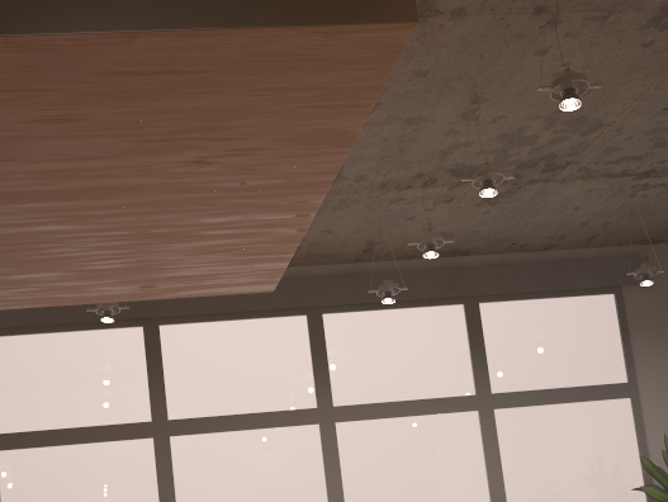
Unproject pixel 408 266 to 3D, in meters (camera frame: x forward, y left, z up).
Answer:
(7.24, -0.47, -0.11)

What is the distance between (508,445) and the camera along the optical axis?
23.0 ft

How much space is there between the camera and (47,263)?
3889 mm

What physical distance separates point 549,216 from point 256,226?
332 cm

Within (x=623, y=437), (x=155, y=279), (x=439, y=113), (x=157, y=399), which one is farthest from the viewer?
(x=623, y=437)

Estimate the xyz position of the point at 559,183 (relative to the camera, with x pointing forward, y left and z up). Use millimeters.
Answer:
(6216, -1199, 347)

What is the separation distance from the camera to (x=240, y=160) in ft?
10.6

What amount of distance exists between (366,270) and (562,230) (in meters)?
1.21

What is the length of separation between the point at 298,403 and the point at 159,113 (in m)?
4.14

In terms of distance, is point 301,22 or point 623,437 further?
point 623,437

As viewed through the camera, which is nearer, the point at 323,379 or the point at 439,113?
the point at 439,113

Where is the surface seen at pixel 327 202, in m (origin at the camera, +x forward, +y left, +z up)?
(6.02, 0.04, 0.25)

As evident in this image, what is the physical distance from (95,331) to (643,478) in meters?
3.55

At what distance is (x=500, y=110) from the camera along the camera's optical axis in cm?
518

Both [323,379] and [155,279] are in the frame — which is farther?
[323,379]

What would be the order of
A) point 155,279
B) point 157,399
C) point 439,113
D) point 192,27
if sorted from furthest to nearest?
point 157,399 > point 439,113 > point 155,279 > point 192,27

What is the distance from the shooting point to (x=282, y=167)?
3.34 m

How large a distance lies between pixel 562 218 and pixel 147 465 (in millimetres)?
2858

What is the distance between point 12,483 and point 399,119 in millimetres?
3118

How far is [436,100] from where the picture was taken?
4.98m

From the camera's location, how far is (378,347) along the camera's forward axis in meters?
7.02

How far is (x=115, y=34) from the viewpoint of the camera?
2.48 meters

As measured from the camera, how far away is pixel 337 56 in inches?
107
